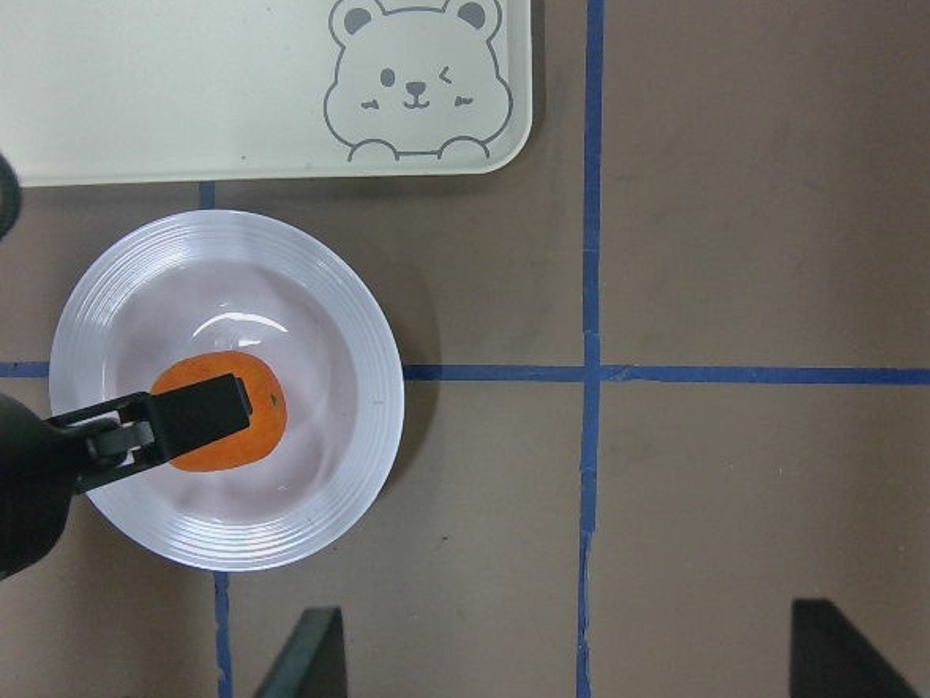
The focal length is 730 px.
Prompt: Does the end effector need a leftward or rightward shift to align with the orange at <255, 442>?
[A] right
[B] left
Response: B

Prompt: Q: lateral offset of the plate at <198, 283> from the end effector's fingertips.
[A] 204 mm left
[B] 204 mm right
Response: A

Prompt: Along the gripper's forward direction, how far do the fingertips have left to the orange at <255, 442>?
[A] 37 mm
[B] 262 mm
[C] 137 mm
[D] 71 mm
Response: B

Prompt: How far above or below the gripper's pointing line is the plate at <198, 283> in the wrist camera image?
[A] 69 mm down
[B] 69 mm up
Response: B

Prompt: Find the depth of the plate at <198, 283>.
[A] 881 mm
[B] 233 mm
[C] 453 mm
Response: C

